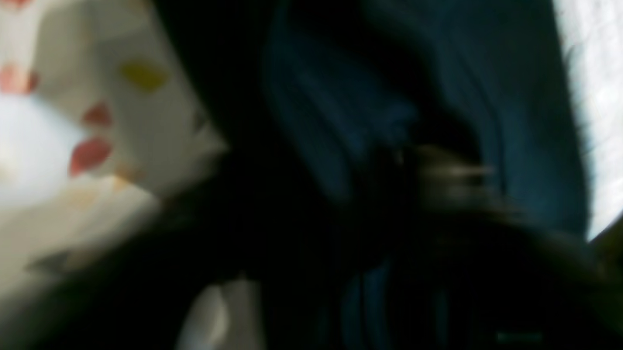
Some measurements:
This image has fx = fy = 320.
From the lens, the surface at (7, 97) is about 3 in away.
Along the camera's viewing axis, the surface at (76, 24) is 3 in out.
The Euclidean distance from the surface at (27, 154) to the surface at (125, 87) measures 1 in.
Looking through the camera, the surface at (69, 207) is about 3 in away.
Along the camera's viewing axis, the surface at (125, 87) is 4 in out.
